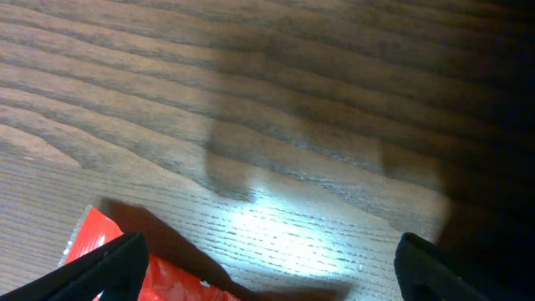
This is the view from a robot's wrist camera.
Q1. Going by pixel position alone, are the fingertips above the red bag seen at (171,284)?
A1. Yes.

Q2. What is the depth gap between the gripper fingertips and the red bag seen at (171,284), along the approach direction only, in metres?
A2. Approx. 0.017 metres.

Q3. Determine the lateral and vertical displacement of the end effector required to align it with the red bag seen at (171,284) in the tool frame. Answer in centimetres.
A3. Left: 4.6 centimetres, down: 4.2 centimetres.

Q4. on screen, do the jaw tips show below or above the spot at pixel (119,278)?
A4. Above.

